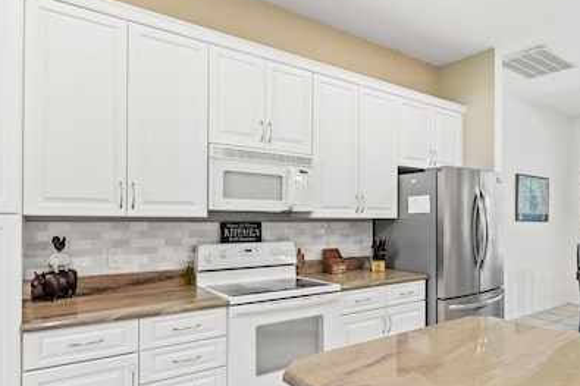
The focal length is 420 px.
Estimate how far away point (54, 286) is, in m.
2.150
